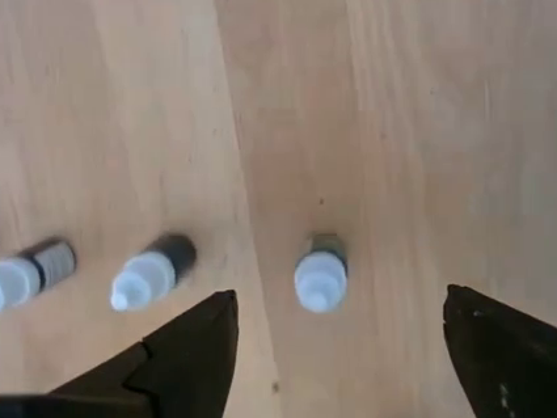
If a vertical crop line were drawn between the small white-capped bottle at (x=28, y=273) and the white cap at (x=319, y=273), which side, right or left, should you keep to retain the white cap at (x=319, y=273)?
Right

If the small white-capped bottle at (x=28, y=273) were pulled directly toward the white cap at (x=319, y=273), would it move to the right or left in the image?
Right

